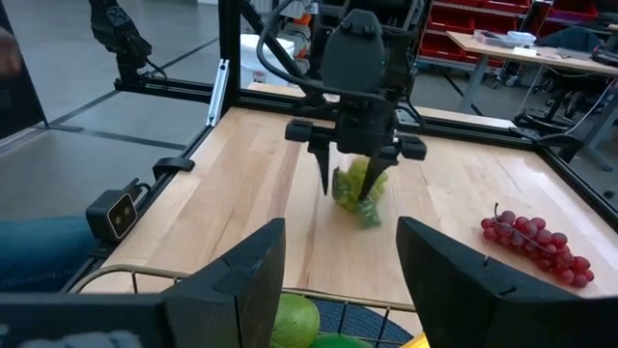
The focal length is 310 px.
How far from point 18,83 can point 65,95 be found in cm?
63.6

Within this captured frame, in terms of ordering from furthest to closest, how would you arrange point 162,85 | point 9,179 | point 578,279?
point 9,179 > point 162,85 > point 578,279

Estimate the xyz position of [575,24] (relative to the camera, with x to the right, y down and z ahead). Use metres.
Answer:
(3.048, -1.728, 3.545)

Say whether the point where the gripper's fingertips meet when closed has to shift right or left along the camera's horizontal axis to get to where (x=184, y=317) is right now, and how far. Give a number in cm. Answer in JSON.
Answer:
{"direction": "left", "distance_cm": 2.7}

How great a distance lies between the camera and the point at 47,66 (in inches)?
114.59

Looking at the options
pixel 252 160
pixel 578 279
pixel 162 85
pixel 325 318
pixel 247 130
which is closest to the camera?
pixel 325 318

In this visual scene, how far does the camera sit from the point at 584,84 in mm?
2604

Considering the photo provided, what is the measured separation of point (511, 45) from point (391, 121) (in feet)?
8.623

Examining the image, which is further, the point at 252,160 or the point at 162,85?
the point at 162,85

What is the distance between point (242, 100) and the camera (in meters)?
0.725

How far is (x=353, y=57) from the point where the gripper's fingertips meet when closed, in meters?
0.229

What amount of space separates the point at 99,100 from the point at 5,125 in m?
0.745

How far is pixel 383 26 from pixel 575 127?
3.487 metres

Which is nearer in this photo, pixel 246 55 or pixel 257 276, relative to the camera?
pixel 257 276

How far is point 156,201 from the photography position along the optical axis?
439mm

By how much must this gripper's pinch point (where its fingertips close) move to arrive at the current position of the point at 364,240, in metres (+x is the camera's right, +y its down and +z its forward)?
(0.063, 0.070, 0.315)

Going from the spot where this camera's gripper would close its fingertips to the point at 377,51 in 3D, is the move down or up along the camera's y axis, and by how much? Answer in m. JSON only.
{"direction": "up", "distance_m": 0.133}

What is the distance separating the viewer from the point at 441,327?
0.252 ft

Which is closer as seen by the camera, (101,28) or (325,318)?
(325,318)

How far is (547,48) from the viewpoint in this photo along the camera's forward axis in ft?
8.239

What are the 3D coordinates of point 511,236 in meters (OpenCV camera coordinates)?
(0.274, 0.083, 0.422)

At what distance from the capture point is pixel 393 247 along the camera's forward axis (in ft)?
1.375

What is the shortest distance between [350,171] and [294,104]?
1.114ft

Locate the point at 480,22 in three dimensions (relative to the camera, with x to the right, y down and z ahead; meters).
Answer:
(2.033, -1.824, 3.693)

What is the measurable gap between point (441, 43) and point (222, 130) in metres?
4.003

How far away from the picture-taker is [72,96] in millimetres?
2497

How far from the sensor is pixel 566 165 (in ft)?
2.117
